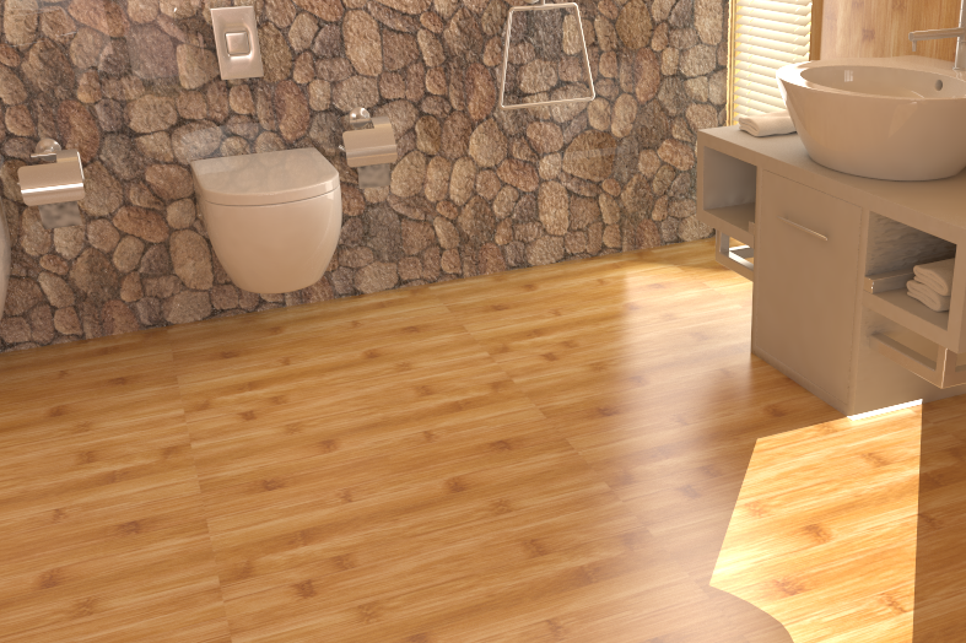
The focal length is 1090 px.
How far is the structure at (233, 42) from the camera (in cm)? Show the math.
Opposite edges: (231, 7), (242, 78)
Actual span ≈ 21.0 cm
Apparent span = √((242 - 231)² + (78 - 7)²) = 72 px
Distance = focal length × actual span / apparent span = 1090 × 21.0 / 72 = 317.9 cm
